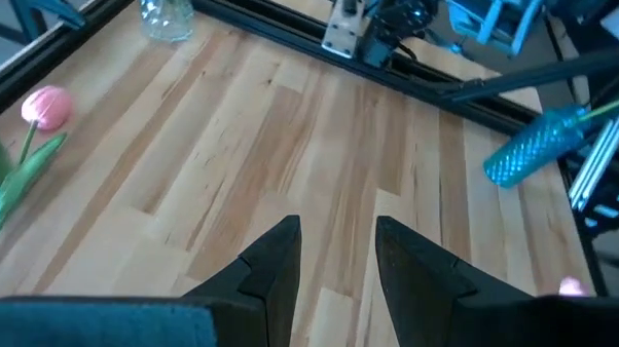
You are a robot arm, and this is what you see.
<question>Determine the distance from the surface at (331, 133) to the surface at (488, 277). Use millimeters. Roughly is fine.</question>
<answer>393 millimeters</answer>
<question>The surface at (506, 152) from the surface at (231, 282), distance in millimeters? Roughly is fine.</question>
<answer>505 millimeters</answer>
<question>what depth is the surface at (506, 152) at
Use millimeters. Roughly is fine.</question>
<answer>469 millimeters</answer>
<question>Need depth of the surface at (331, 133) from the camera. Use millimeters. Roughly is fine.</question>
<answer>451 millimeters</answer>
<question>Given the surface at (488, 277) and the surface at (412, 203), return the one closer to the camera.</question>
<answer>the surface at (488, 277)</answer>
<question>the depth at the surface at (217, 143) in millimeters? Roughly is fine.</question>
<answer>392 millimeters</answer>
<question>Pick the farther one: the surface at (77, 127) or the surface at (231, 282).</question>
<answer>the surface at (77, 127)</answer>
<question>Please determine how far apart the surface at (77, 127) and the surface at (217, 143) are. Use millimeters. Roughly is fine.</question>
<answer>145 millimeters</answer>
